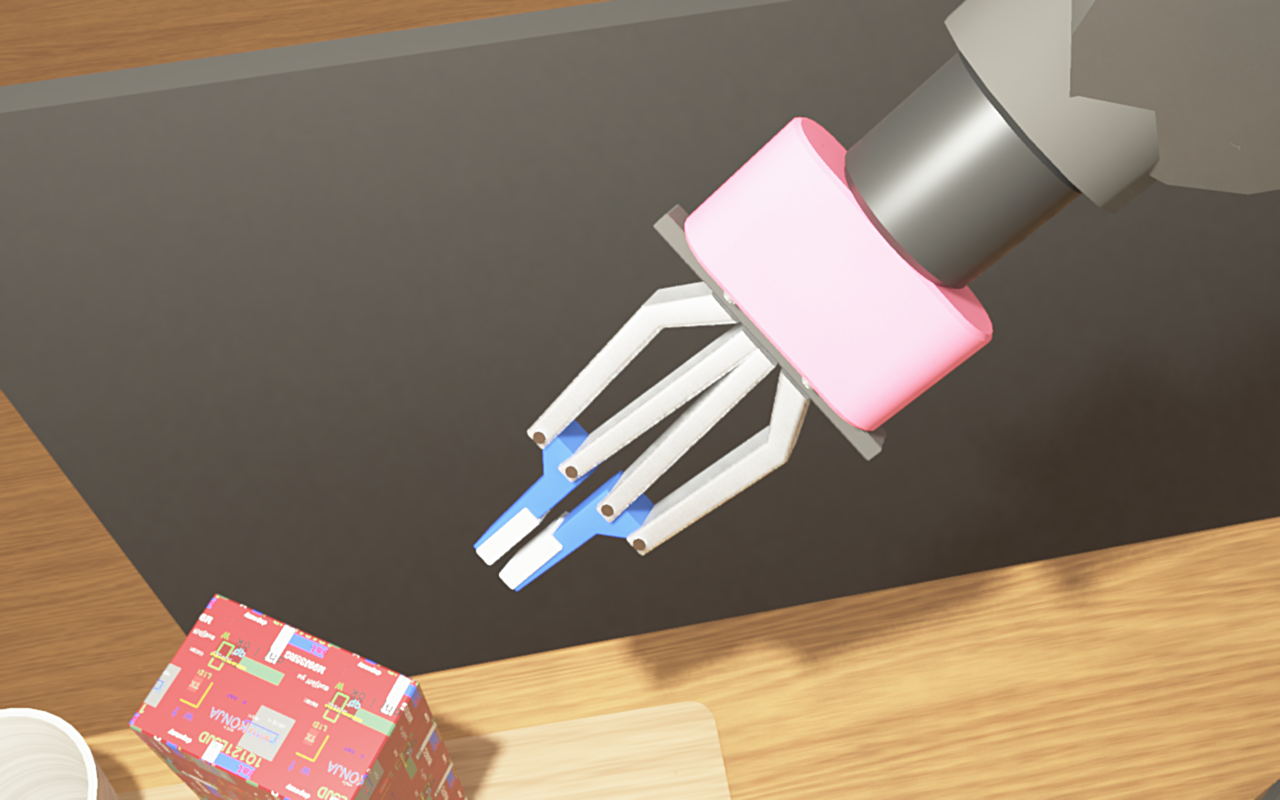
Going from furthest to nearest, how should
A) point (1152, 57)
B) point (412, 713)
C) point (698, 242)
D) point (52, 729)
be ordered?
point (52, 729) → point (412, 713) → point (698, 242) → point (1152, 57)

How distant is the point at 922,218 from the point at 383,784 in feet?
1.00

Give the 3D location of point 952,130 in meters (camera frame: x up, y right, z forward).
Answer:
(0.070, 0.081, 0.347)

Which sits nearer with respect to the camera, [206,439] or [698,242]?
[698,242]

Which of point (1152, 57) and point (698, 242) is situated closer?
point (1152, 57)

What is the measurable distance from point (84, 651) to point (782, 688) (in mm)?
1239

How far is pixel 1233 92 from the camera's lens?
315mm

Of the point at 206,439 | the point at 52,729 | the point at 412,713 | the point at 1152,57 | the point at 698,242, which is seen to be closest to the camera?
the point at 1152,57

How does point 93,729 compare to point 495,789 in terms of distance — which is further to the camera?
point 93,729

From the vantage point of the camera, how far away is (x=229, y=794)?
1.749ft

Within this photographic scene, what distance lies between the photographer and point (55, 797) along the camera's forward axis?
62.4 centimetres

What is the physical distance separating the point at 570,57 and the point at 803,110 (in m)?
0.15

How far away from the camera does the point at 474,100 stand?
74.9 centimetres

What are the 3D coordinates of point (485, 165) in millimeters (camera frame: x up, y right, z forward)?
(139, -91, 794)

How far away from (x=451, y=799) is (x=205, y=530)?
1.776ft

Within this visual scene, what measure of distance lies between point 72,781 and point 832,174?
0.46 meters

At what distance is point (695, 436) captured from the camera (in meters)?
0.41

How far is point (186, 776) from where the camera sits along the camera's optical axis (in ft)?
1.78

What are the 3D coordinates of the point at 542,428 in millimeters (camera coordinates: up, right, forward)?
(-9, -31, 426)

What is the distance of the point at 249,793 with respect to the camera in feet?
1.67

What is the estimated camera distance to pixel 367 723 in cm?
50.0

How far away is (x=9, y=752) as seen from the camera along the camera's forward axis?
0.59 metres

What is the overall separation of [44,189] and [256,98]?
135 millimetres
